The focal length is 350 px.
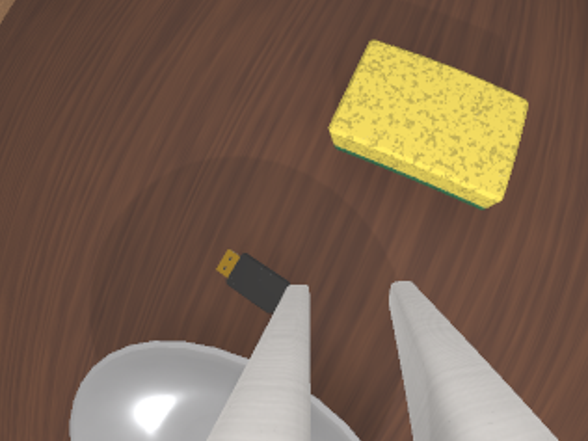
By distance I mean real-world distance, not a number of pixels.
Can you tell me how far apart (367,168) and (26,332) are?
0.30 metres

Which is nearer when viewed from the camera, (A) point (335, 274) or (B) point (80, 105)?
(A) point (335, 274)

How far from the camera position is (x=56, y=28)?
27.5cm

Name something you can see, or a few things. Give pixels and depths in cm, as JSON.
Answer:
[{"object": "plug", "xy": [253, 280], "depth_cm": 18.7}, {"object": "bowl", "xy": [166, 427], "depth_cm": 19.0}, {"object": "sponge", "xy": [430, 123], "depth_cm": 15.6}]

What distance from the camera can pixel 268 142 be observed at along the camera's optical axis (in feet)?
0.67

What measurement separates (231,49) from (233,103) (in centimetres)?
4.3

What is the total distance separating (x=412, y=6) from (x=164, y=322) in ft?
0.86

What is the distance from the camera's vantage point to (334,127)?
166 mm

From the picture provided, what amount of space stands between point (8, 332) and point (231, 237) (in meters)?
0.25

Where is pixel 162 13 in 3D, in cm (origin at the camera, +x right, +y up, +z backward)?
(-10.9, 16.7, -23.9)

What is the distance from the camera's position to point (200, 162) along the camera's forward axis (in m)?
0.21

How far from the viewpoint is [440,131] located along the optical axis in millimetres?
154

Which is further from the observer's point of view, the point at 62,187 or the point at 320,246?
the point at 62,187

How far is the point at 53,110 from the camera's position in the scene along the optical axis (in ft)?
0.83

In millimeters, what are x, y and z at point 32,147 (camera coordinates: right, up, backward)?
(-239, 63, -255)

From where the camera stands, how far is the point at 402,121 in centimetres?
15.9

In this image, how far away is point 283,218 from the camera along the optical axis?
0.20 m
